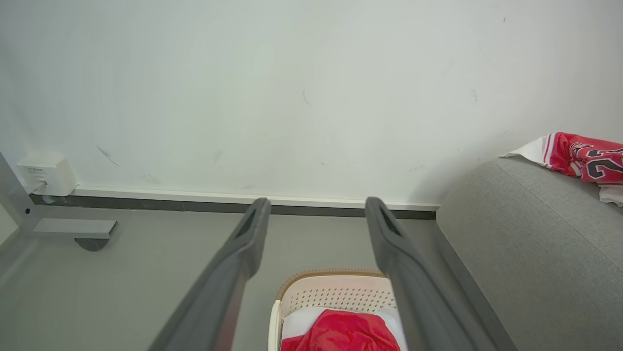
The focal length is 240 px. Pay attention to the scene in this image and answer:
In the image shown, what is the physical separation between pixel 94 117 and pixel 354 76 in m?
0.597

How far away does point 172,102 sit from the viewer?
526 mm

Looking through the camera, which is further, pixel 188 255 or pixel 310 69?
pixel 188 255

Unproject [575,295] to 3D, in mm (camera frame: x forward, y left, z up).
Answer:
(357, -422, -174)

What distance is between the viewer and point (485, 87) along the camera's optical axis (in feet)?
1.930

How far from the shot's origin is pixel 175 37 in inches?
17.80

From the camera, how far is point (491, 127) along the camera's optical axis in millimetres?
662

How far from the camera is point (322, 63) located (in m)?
0.514

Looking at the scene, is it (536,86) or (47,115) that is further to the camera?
(536,86)

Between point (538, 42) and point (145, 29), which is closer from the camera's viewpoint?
point (145, 29)

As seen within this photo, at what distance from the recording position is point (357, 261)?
67.2cm

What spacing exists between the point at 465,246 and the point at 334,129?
43.7 centimetres

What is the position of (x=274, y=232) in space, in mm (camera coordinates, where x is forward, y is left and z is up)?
(706, 110, -137)

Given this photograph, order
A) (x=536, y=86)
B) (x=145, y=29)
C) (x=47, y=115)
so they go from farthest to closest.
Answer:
(x=536, y=86)
(x=47, y=115)
(x=145, y=29)

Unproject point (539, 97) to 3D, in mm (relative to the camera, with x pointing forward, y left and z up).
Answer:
(619, -616, 241)

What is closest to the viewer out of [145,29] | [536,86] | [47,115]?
[145,29]

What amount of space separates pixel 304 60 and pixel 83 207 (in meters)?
0.727

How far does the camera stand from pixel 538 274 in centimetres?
41.3

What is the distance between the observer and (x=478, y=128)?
2.161ft

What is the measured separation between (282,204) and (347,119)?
0.317m

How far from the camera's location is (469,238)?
0.567 m

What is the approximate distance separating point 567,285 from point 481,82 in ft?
1.546

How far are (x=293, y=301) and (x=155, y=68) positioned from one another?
0.548 m
